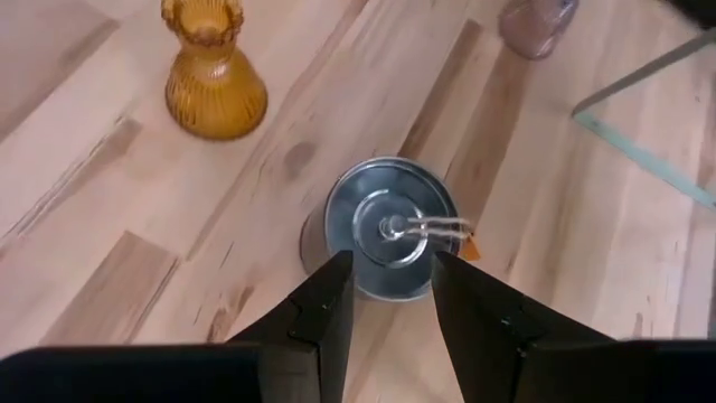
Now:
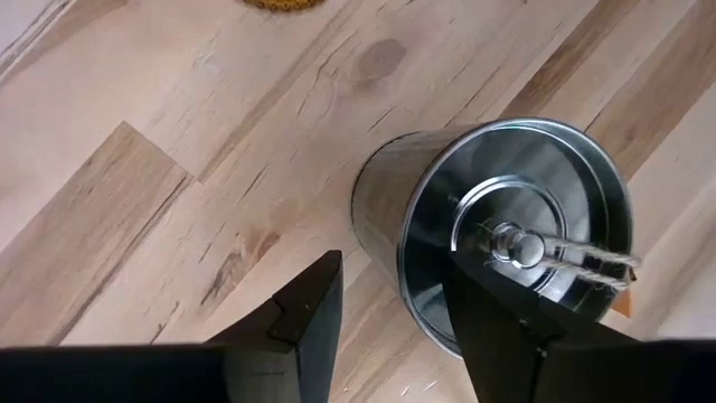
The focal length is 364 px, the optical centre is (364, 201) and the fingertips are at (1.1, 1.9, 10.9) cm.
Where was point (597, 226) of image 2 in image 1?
[441, 209]
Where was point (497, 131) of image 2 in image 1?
[367, 168]
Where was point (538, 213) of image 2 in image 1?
[404, 207]
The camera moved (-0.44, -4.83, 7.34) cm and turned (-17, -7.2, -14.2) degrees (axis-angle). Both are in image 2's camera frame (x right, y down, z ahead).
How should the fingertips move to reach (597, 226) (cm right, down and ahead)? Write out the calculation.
In image 1: (441, 209)
Lens distortion: small
Corrected for the turn = (441, 209) rotated by (17, 7.2, 14.2) degrees = (503, 124)
Parallax in y = 124 − 226 = -102 px
Pixels from centre = 124 − 201 = -77 px
Depth = (focal length × move down − pixels from centre × move ahead) ÷ parallax = (364 × (-4.83) − (-77) × 7.34) ÷ (-102) = (-1758.12 − (-565.18)) ÷ (-102) = -1192.94 ÷ (-102) = 11.7 cm
Right of the camera = (x − centre x) × depth ÷ focal length = (597 − 364) × 11.7 ÷ 364 = 7.5 cm
Down from the camera = (y − centre y) × depth ÷ focal length = (226 − 201) × 11.7 ÷ 364 = 0.8 cm
From the fingertips = (right, down, depth) − fingertips = (7.5, 0.8, 11.7) − (1.1, 1.9, 10.9) = (6.4, -1.1, 0.8) cm
Between the fingers? no
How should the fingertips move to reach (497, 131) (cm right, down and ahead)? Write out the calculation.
In image 1: (367, 168)
Lens distortion: small
Corrected for the turn = (367, 168) rotated by (17, 7.2, 14.2) degrees = (438, 61)
Parallax in y = 61 − 131 = -70 px
Pixels from centre = 61 − 201 = -140 px
Depth = (focal length × move down − pixels from centre × move ahead) ÷ parallax = (364 × (-4.83) − (-140) × 7.34) ÷ (-70) = (-1758.12 − (-1027.6)) ÷ (-70) = -730.52 ÷ (-70) = 10.4 cm
Right of the camera = (x − centre x) × depth ÷ focal length = (497 − 364) × 10.4 ÷ 364 = 3.8 cm
Down from the camera = (y − centre y) × depth ÷ focal length = (131 − 201) × 10.4 ÷ 364 = -2.0 cm
From the fingertips = (right, down, depth) − fingertips = (3.8, -2.0, 10.4) − (1.1, 1.9, 10.9) = (2.7, -3.9, -0.5) cm
Between the fingers? no
